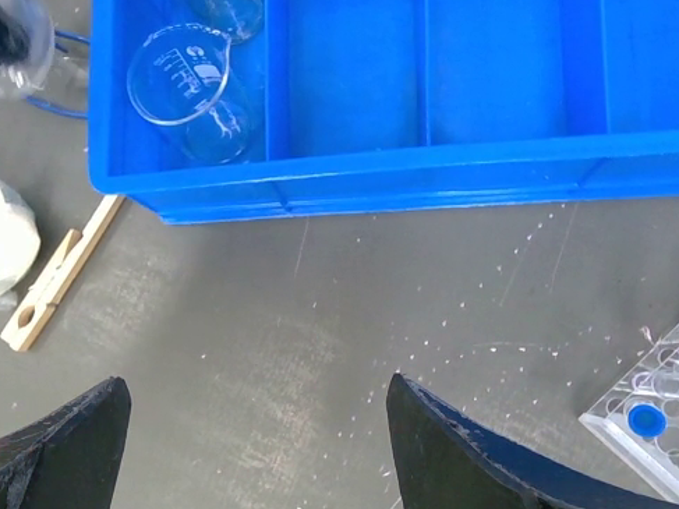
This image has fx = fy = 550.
In this picture, how far from the camera is the blue bin near (409, 91)? No need to be exact. -> 33 centimeters
How much do the fingers need to go left or right to get in line with the blue bin near (409, 91)? No need to be exact. -> right 9 centimeters
